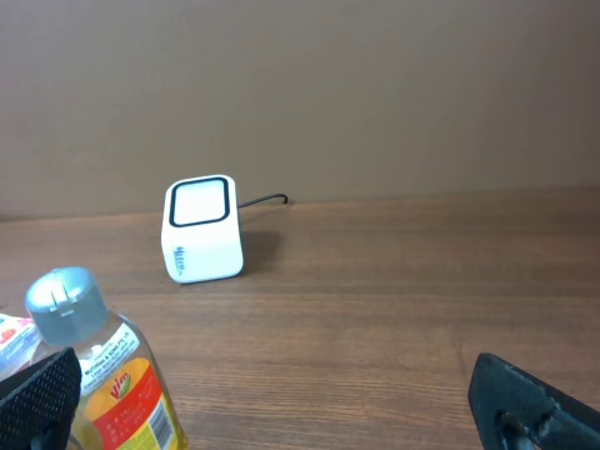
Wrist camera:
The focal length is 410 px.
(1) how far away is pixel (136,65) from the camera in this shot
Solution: About 560 mm.
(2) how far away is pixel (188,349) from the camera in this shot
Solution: About 369 mm.
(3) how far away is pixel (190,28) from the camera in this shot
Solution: About 530 mm.
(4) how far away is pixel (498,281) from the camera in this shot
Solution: About 413 mm.
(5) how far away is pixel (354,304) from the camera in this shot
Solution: About 404 mm.
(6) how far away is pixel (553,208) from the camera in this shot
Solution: About 536 mm.
